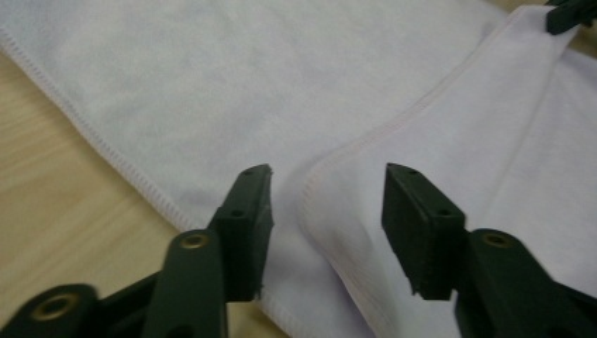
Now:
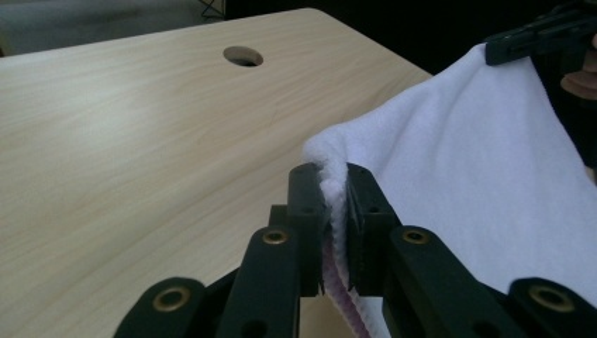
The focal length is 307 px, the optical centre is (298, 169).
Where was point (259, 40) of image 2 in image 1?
out of view
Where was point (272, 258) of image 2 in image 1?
on the gripper
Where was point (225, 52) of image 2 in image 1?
out of view
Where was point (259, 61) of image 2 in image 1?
out of view
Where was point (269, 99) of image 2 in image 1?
out of view
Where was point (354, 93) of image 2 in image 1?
out of view
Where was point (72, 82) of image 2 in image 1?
out of view
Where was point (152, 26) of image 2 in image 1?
out of view
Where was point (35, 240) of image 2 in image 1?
out of view
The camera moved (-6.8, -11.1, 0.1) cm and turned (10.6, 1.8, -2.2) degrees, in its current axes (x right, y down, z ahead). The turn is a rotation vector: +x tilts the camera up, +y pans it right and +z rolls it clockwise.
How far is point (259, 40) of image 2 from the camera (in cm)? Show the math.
In image 1: out of view, so can't triangulate
Estimated depth: about 41.9 cm
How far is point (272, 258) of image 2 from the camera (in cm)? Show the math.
In image 1: it moves with the camera, so can't triangulate
Estimated depth: about 6.4 cm
